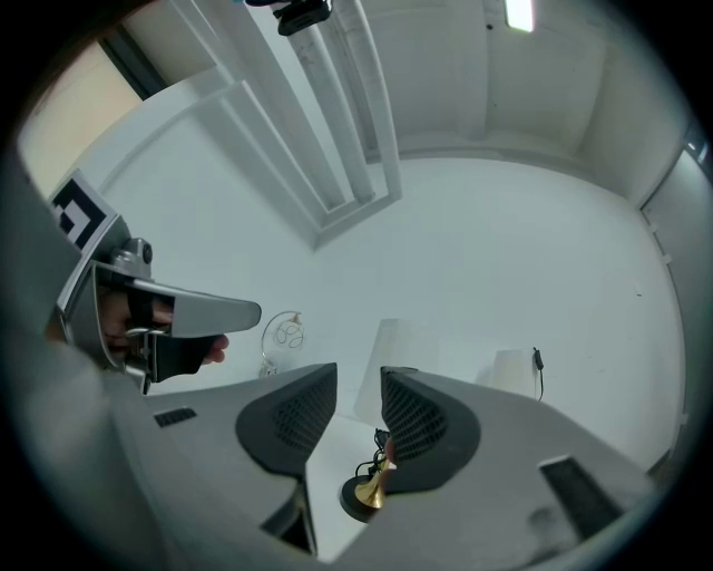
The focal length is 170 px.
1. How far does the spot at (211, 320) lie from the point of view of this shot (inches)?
3.8 inches
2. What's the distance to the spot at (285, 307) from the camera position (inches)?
33.5 inches
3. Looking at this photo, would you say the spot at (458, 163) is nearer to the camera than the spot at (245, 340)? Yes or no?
no
